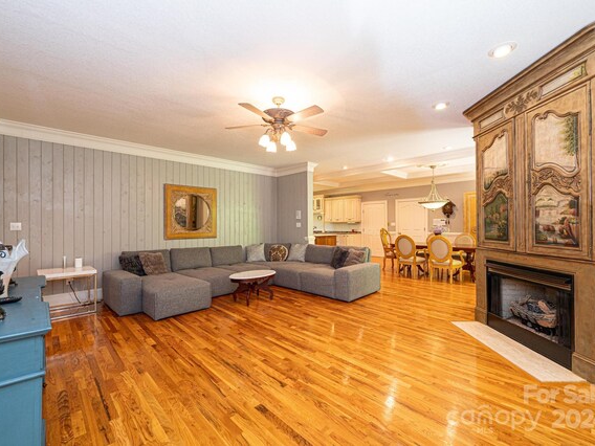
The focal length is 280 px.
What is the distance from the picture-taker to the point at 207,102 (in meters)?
3.14

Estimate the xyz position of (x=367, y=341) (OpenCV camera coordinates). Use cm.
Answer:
(74, 126, 297)

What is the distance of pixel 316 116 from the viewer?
365cm

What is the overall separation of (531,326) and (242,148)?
15.5 ft

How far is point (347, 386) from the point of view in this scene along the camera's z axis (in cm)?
214

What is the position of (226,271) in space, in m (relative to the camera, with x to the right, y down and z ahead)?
(-1.27, 0.87, 4.98)

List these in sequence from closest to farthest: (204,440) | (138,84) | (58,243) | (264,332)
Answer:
(204,440) → (138,84) → (264,332) → (58,243)

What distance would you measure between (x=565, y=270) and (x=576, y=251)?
20 cm

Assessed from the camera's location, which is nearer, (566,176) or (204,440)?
(204,440)

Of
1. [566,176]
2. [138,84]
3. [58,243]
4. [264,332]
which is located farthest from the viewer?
[58,243]

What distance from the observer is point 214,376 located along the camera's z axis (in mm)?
2290

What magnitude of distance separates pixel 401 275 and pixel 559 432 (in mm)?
5052

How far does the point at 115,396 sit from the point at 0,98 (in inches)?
134

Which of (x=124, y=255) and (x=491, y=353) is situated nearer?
(x=491, y=353)

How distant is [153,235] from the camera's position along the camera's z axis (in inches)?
201

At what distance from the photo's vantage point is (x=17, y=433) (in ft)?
4.09

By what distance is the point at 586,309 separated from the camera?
2.18 metres

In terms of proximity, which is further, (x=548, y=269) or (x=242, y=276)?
(x=242, y=276)

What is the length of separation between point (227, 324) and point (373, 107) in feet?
10.4

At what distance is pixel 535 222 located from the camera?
260cm

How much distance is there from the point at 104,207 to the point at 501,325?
5.77m

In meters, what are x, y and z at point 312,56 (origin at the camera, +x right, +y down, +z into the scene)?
(0.12, -1.37, 2.29)

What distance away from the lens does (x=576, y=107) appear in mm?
2227
